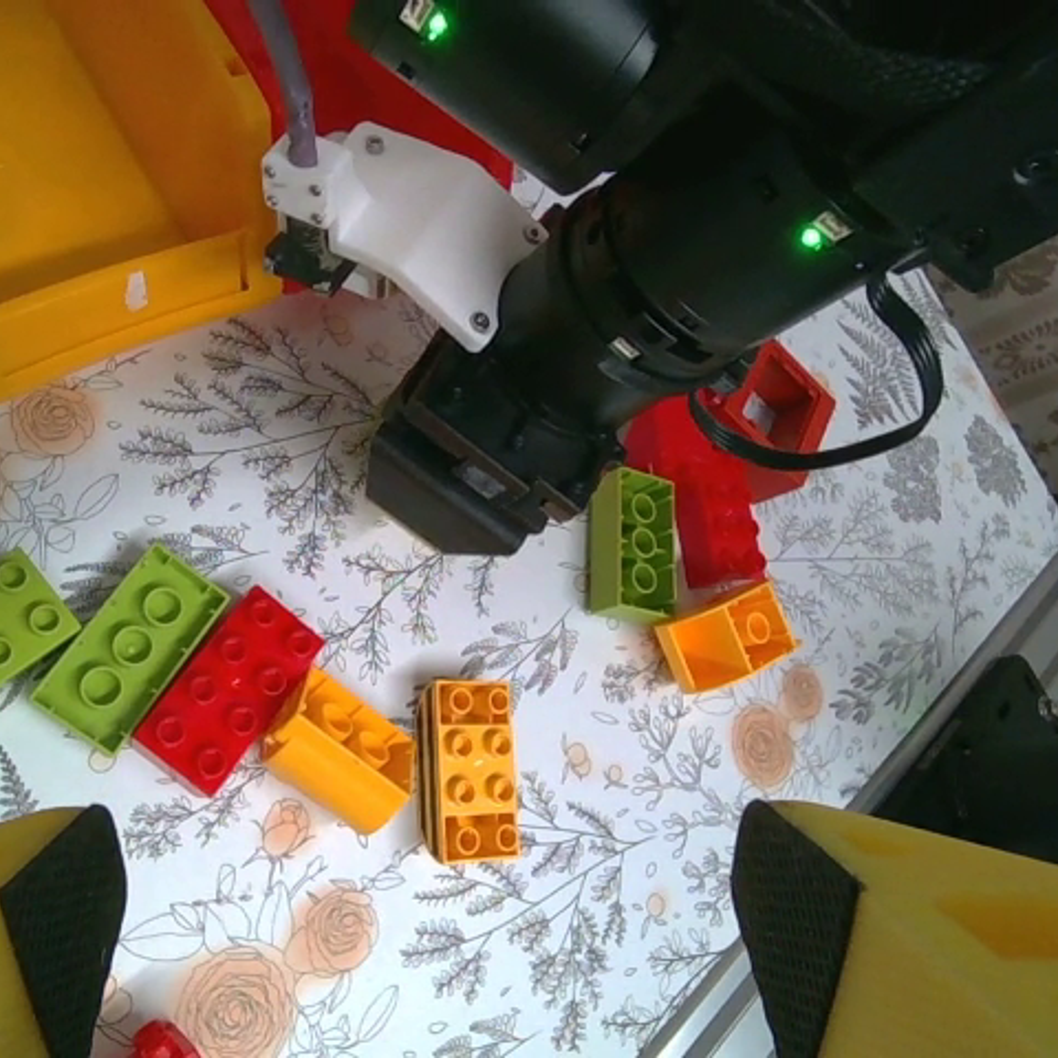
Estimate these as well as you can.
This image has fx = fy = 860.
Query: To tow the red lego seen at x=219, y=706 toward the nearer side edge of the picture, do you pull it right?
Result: No
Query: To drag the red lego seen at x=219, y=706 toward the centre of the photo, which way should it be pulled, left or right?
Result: Right
